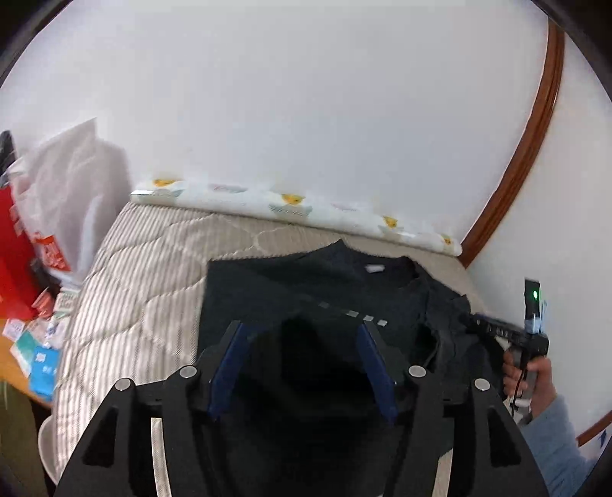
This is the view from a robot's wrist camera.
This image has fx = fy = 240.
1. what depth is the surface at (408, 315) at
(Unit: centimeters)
33 centimeters.
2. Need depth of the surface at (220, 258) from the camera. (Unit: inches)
13 inches.
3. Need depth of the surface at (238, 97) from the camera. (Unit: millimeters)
306 millimeters.
